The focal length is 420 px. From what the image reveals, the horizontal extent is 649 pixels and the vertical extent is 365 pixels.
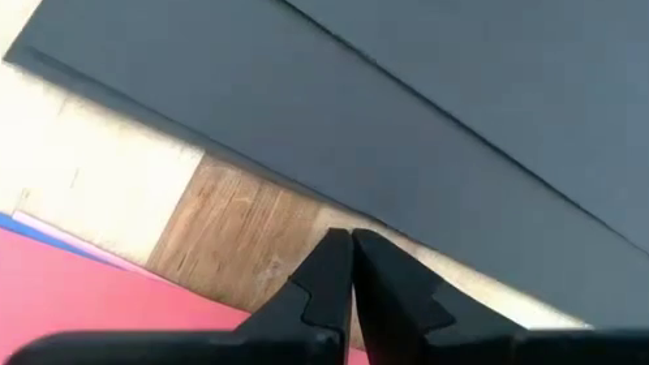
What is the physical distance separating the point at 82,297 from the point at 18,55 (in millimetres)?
54

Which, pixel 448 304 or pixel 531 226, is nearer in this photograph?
pixel 448 304

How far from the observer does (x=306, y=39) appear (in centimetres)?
10.0

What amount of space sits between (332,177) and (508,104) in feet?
0.159

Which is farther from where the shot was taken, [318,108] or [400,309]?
[318,108]

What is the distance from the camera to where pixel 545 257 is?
0.107 meters

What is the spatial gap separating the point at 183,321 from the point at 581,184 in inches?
4.04

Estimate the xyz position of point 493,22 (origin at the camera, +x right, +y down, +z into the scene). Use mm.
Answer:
(43, -41, 107)

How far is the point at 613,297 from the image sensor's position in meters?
0.110

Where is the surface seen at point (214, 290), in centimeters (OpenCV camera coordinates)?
(-2.5, 2.4, 9.4)

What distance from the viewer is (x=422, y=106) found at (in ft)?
0.340

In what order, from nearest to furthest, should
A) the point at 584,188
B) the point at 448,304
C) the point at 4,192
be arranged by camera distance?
the point at 448,304 < the point at 4,192 < the point at 584,188

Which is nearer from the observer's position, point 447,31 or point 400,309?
point 400,309

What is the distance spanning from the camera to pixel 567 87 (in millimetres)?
109

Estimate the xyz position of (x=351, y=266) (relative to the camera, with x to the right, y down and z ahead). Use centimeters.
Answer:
(0.5, 1.6, 8.3)

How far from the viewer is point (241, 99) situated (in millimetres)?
97

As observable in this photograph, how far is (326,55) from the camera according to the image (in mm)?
100

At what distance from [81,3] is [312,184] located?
0.215 ft

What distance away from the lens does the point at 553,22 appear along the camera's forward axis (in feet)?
0.359

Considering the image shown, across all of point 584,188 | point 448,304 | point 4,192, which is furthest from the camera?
point 584,188

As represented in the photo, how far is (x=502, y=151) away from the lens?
0.348 ft
